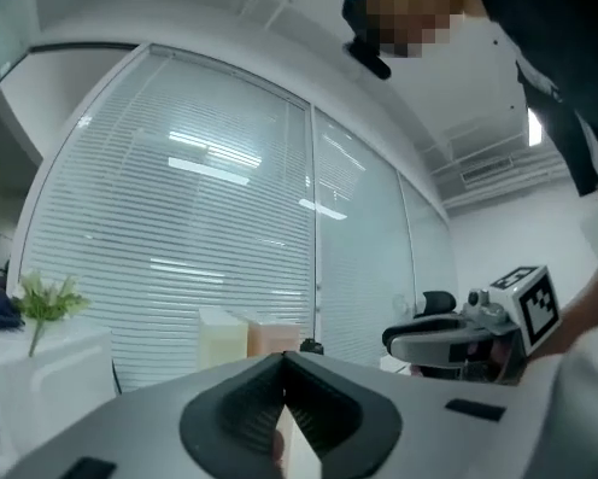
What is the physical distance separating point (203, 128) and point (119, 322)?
0.795 meters

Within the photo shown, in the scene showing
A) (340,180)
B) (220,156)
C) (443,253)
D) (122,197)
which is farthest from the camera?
(443,253)

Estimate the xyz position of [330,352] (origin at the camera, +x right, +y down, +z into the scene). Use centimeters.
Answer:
(15.0, 49.3, 71.0)

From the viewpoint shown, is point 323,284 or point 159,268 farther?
point 323,284

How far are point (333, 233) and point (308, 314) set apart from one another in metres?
0.411

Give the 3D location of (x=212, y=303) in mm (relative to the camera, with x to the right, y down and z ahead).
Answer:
(-276, 204, 522)

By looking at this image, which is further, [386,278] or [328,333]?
[386,278]

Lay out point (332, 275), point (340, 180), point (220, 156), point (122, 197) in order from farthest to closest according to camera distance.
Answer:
point (340, 180) > point (332, 275) > point (220, 156) > point (122, 197)

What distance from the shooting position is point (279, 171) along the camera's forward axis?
831 millimetres

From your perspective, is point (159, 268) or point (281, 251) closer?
point (159, 268)

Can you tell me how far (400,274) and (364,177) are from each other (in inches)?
29.06

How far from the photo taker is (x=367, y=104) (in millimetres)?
1881

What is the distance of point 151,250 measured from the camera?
456mm

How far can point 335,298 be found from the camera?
31.70 inches

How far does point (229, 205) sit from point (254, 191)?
5.20 inches

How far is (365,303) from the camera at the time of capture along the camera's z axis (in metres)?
0.925

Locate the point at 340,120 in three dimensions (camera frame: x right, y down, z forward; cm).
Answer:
(33.5, -93.1, 131.0)

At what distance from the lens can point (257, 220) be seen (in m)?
0.700

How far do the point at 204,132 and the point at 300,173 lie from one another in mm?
486

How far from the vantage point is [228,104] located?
77.8cm

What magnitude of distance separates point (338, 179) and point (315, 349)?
907 millimetres

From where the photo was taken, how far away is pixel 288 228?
773 mm

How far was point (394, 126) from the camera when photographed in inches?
88.77
